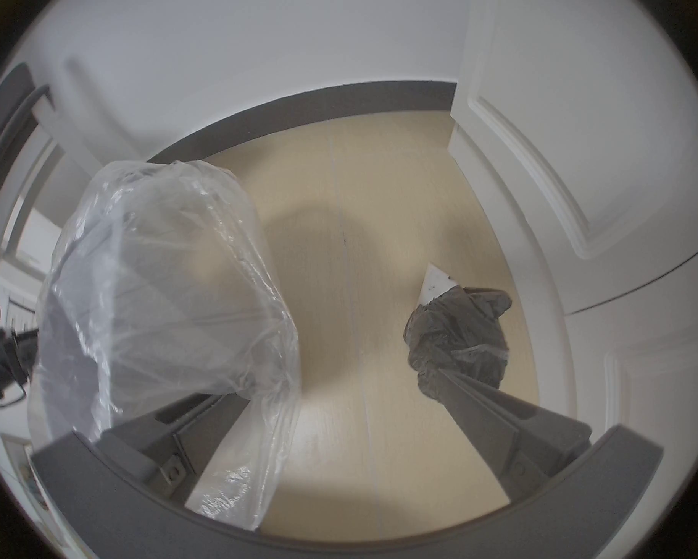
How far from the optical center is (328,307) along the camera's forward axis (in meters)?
0.28

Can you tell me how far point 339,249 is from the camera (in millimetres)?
314

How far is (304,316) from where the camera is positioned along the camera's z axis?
0.928ft

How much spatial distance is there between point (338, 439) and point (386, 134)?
60.7 centimetres

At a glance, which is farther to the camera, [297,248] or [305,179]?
[305,179]

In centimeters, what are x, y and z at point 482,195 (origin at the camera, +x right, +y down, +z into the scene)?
(24.6, -15.2, 30.5)

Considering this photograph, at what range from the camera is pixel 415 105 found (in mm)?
431

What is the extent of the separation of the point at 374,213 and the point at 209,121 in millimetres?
545

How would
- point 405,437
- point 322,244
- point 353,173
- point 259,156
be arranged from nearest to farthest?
point 405,437, point 322,244, point 353,173, point 259,156

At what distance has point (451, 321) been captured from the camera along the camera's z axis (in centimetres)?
12.8

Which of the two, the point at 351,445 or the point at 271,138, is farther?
the point at 271,138

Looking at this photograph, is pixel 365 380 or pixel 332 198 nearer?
pixel 365 380

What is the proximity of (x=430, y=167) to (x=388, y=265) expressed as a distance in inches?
9.66

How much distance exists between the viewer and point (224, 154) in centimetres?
46.6

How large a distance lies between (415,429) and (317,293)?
0.771 ft

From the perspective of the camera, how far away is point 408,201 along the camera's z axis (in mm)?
334

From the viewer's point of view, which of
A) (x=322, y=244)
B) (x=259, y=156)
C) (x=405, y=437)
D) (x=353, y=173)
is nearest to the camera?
(x=405, y=437)

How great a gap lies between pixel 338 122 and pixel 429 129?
244 millimetres

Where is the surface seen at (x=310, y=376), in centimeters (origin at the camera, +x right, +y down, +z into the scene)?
(-5.3, 13.4, 25.3)

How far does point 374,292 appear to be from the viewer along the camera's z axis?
0.28 m

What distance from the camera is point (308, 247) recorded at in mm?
321

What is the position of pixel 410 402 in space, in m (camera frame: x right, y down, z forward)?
(0.082, 0.160, 0.229)

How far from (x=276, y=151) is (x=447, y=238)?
45.3cm
